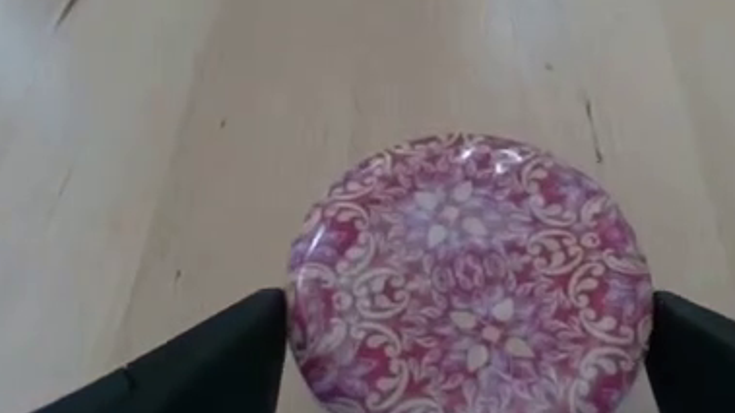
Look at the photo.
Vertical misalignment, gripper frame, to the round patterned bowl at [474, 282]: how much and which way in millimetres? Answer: up: 10 millimeters
